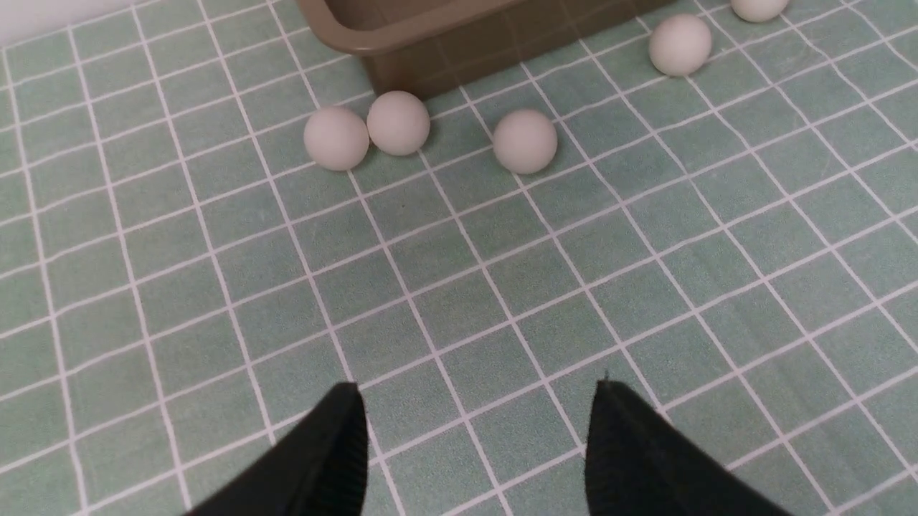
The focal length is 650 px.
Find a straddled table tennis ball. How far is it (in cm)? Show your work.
Location: (680, 38)
Endpoints: (649, 45), (711, 45)
Size in pixels = 711 - 649 = 62 px
Real size ≈ 3.9 cm
Depth = focal length · real size / size in pixels = 650 · 3.9 / 62 = 40.9 cm
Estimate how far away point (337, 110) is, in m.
0.401
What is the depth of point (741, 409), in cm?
34.2
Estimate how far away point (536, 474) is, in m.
0.328
